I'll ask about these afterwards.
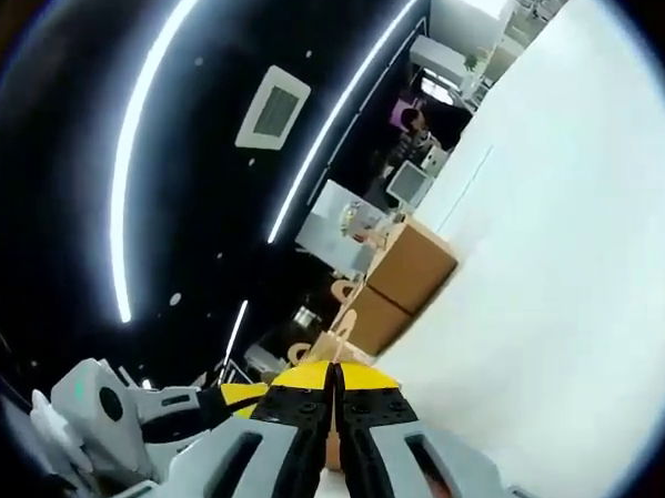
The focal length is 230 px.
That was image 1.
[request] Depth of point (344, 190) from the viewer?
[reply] 13.6ft
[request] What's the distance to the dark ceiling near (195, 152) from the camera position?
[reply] 5.7ft
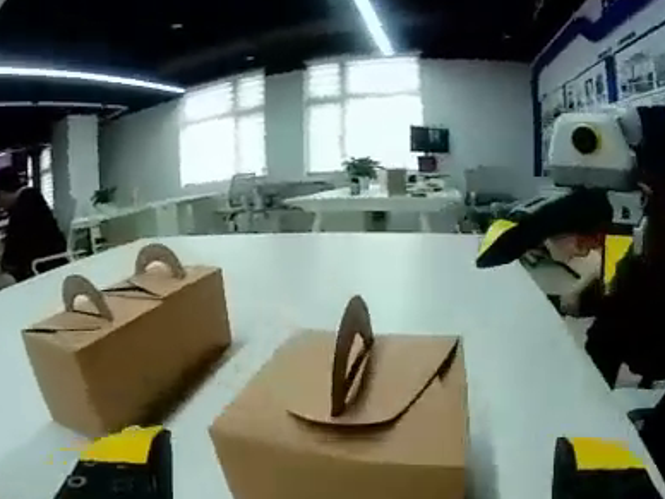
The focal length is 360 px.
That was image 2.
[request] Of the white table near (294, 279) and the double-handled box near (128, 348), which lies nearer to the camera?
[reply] the double-handled box
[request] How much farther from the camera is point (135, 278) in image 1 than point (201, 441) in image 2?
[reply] 5.3ft
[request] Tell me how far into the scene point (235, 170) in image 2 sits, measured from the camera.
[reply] 16.8ft
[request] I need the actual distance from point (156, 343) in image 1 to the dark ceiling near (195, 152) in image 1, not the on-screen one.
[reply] 9.5ft
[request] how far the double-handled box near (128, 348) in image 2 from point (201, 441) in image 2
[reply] 0.3ft
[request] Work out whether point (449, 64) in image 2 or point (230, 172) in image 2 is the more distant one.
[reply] point (230, 172) in image 2
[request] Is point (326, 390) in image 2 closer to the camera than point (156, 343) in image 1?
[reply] yes
